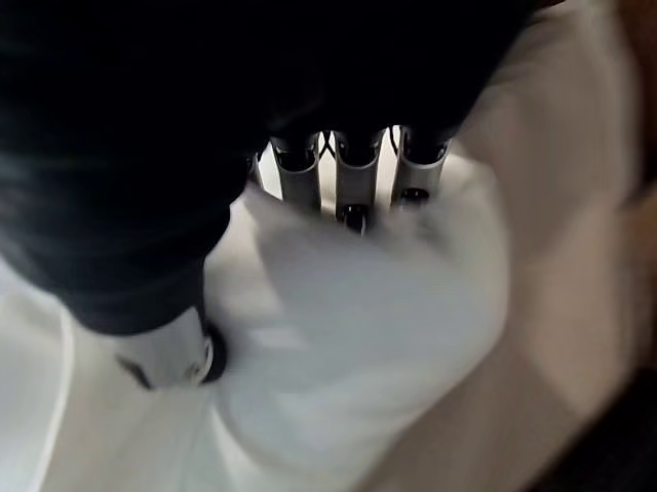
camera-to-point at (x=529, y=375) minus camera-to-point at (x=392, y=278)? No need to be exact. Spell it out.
Seven centimetres
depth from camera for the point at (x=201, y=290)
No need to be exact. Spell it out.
Ten centimetres
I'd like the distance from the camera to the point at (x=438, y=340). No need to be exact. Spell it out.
Thirteen centimetres
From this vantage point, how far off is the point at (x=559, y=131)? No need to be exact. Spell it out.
Twenty-two centimetres
